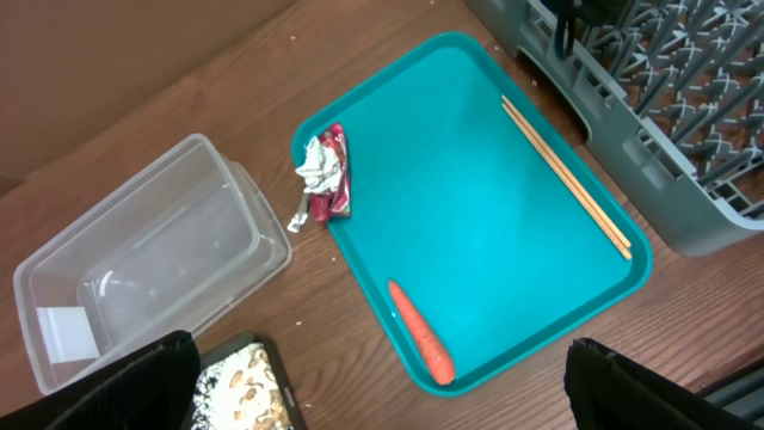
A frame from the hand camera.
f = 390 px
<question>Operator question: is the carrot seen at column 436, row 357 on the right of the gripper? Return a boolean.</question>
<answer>True</answer>
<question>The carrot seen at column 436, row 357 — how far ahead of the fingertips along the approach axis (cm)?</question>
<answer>It's 24.1 cm.</answer>
